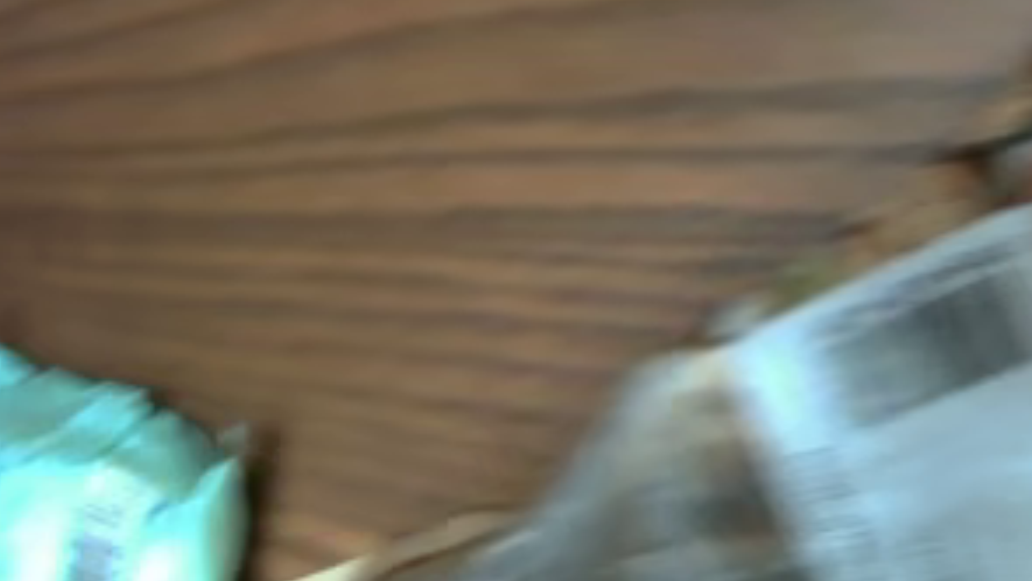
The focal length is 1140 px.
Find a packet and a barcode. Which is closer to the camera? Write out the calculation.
Packet: at (68, 498), depth ≈ 19.8 cm
Barcode: at (956, 337), depth ≈ 12.7 cm
Compare the depths: 12.7 < 19.8
Closer to the camera: barcode
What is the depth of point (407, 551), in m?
0.198
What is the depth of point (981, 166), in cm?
13.1
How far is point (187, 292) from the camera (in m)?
0.214
